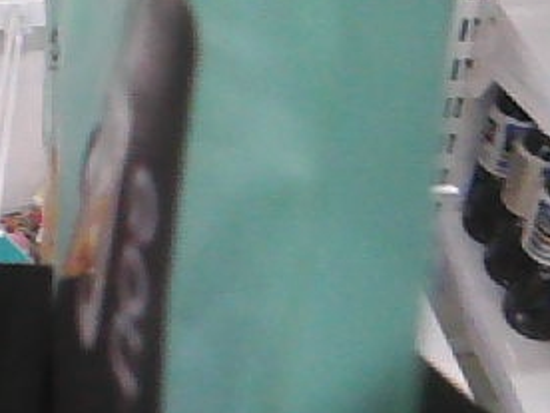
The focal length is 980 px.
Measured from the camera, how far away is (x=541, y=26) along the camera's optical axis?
90.2cm

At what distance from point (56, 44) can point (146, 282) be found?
0.07 meters

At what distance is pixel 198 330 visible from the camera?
65mm

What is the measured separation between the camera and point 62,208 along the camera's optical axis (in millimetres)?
106

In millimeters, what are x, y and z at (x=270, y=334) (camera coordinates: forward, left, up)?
(63, 0, -8)

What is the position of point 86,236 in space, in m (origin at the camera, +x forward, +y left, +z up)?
(0.087, 0.017, -0.003)

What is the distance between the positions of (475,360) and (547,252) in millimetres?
167

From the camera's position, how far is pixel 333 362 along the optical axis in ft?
0.21

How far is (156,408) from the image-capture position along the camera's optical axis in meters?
0.07

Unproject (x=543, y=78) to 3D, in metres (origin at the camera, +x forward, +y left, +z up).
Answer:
(0.853, -0.221, 0.108)

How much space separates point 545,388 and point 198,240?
3.168ft

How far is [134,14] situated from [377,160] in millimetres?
26

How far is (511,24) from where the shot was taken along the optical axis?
2.972ft

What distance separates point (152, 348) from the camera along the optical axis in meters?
0.07

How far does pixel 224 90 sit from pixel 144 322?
1.8 cm

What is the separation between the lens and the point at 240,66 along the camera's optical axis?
6.1cm

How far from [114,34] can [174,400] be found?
0.106 feet

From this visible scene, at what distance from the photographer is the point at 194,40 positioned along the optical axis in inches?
2.51
